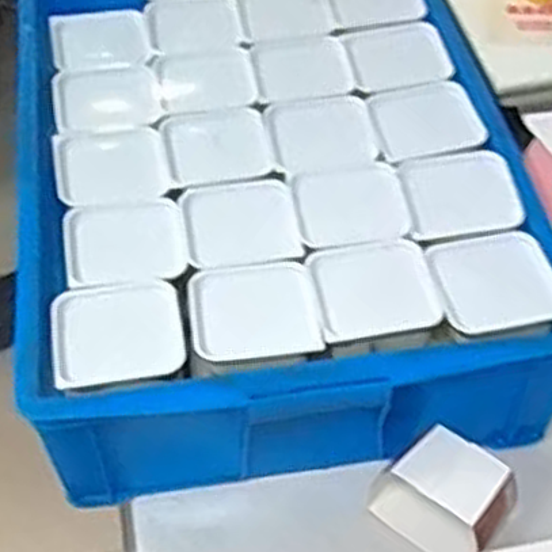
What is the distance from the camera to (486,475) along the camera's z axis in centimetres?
69.6

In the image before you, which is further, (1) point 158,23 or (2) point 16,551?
(2) point 16,551

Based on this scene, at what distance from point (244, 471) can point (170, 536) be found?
8.1 centimetres

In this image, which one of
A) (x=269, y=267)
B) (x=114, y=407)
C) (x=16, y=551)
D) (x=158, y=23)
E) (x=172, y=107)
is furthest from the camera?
(x=16, y=551)

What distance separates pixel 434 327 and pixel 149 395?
218 millimetres

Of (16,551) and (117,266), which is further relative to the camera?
(16,551)

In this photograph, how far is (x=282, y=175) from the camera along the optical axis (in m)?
0.826

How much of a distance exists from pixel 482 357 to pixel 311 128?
0.285 metres

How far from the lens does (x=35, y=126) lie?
85.0cm

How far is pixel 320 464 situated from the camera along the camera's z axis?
2.588 ft

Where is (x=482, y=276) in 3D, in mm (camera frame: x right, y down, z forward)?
(160, 0, 736)

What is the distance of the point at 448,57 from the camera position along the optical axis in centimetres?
92.4

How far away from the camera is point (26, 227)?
771 mm

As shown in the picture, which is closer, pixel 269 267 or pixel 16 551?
pixel 269 267

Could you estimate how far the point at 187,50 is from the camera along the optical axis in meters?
0.949

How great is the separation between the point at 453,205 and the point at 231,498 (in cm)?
30.6

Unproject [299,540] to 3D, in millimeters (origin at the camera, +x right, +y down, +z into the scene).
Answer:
(19, 214, 748)

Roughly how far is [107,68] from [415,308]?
41.4 cm

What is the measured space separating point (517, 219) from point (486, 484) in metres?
0.220

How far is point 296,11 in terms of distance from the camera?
0.984 meters

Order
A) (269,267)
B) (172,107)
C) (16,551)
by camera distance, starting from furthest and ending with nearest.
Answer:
(16,551)
(172,107)
(269,267)

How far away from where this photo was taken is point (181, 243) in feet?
2.534

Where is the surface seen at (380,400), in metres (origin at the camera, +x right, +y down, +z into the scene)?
(0.078, 0.093, 0.695)
